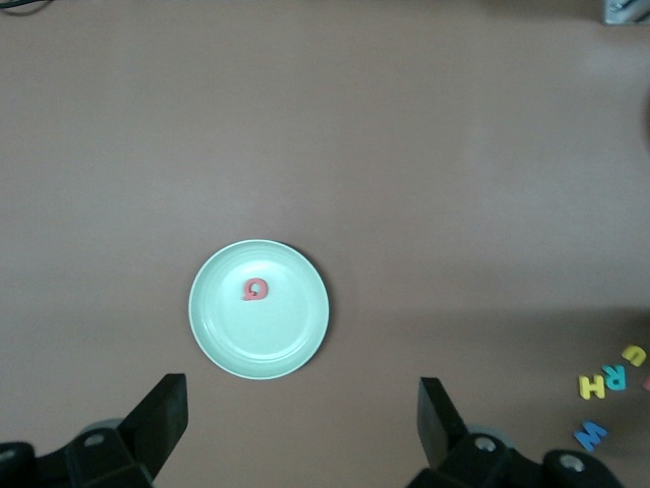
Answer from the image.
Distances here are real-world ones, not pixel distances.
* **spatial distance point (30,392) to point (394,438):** 0.556 m
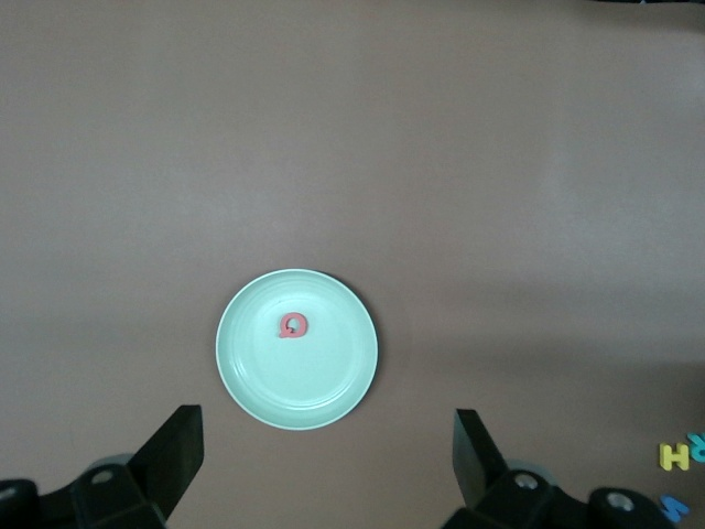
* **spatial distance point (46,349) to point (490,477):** 0.632 m
